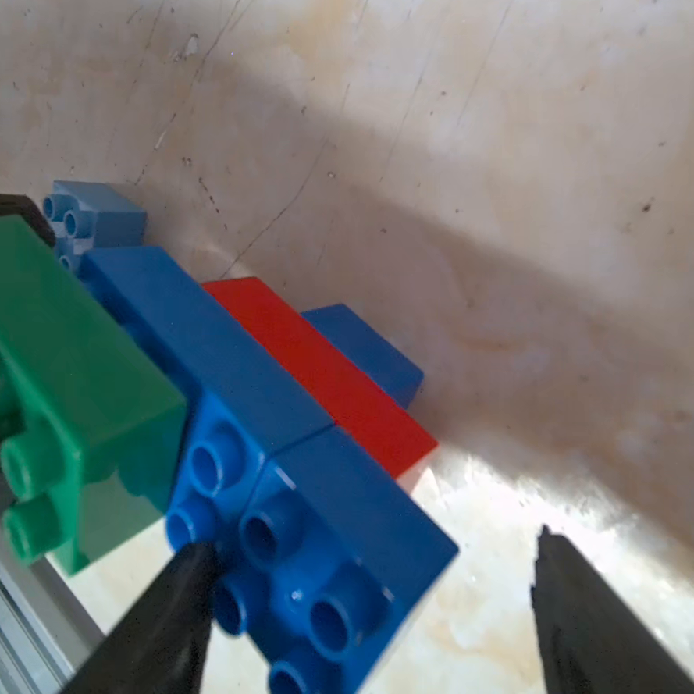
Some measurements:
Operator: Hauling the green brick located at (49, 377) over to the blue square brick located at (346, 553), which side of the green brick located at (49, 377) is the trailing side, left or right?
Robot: left
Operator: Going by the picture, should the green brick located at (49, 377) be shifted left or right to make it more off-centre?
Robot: left
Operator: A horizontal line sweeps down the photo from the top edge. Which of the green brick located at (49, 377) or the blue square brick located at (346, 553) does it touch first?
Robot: the green brick
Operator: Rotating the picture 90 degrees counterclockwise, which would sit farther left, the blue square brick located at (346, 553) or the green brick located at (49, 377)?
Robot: the green brick
